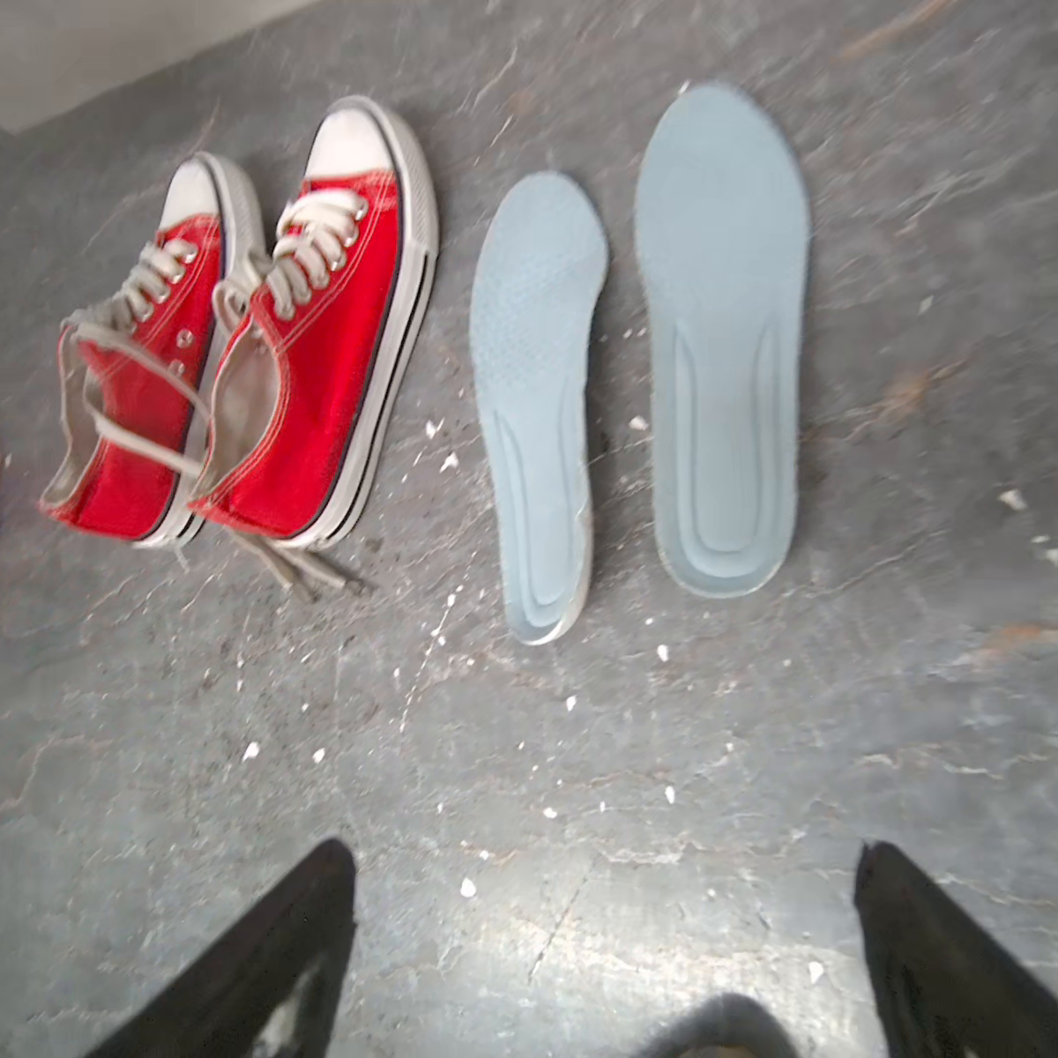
If a robot used the red sneaker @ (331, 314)'s position as its estimate of where the shoe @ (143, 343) is, which way would that estimate be off in the image, right or left?
right
With a barrier placed midway between the red sneaker and the shoe, which side of it in the image, left or right, would the arm reach to grab the shoe?
left
